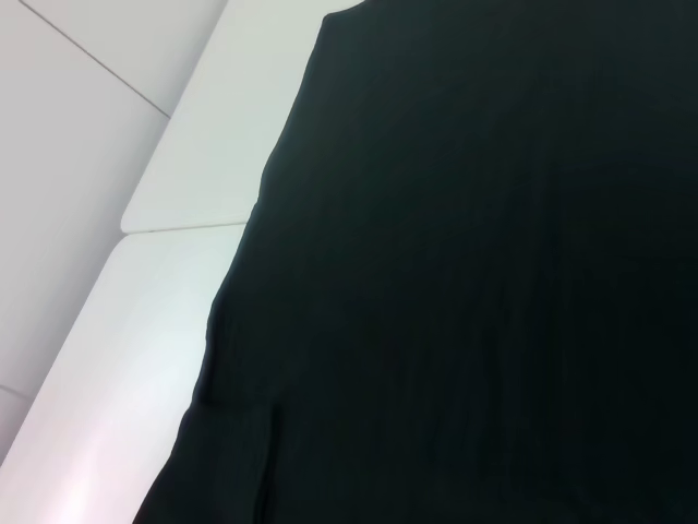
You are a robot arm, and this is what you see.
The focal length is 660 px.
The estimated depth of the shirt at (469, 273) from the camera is 0.407 metres.
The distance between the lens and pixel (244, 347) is 0.510 metres.
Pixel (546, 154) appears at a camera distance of 0.413 metres.
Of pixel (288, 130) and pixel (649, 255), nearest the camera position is pixel (649, 255).
